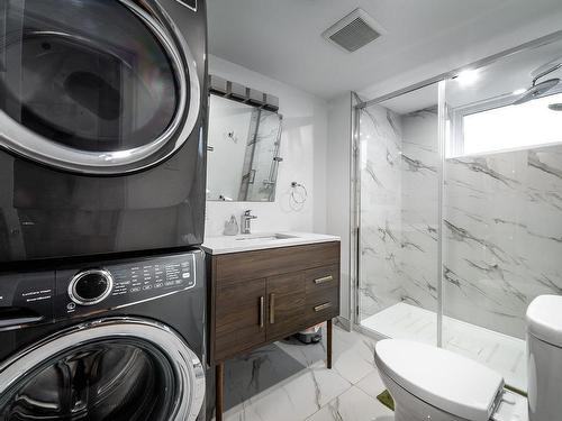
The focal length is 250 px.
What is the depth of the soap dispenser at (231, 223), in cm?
183.7
